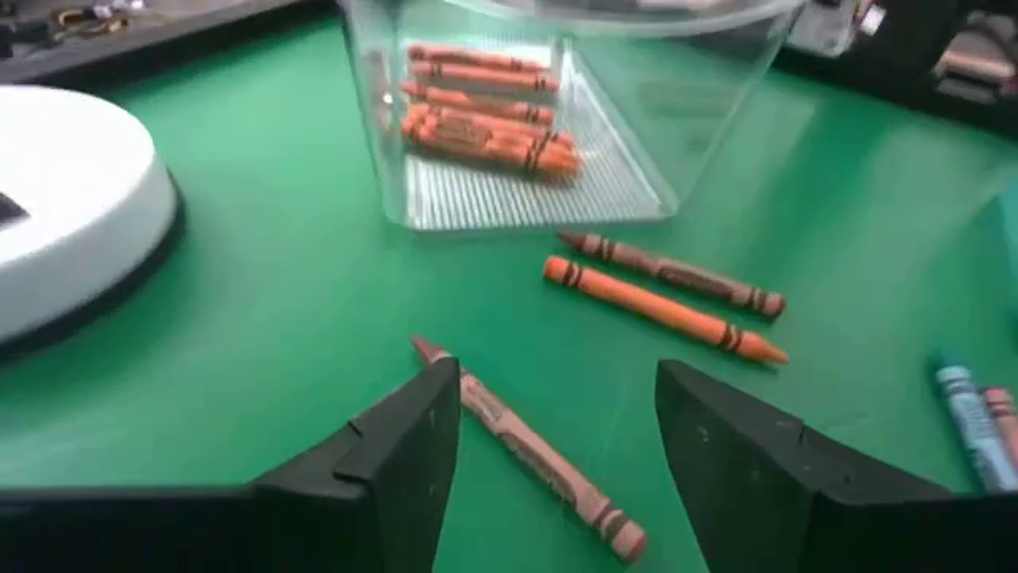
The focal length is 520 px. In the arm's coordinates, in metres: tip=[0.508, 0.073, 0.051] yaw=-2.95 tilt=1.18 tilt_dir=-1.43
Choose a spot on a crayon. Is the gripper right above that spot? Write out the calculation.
Crayon: pixel (533, 451)
Spot straight below the gripper: (528, 488)
Offset right in the picture ≈ 0.001 m
Offset up in the picture ≈ 0.008 m
Picture right, in the arm's axes = (cos(yaw), sin(yaw)) = (cos(-2.95), sin(-2.95)) = (-0.982, -0.190)
Picture up, in the arm's axes = (-sin(yaw), cos(yaw)) = (0.190, -0.982)
Move = offset right × picture right + offset up × picture up = 0.001 × (-0.982, -0.190) + 0.008 × (0.190, -0.982) = (0.001, -0.008) m
New position = tip + move = (0.508, 0.073) + (0.001, -0.008) = (0.509, 0.065) m
Distance to move = √(0.001² + (-0.008)²) = 0.008 m
Lined up (within 0.02 m)? 0.008 < 0.02, so yes
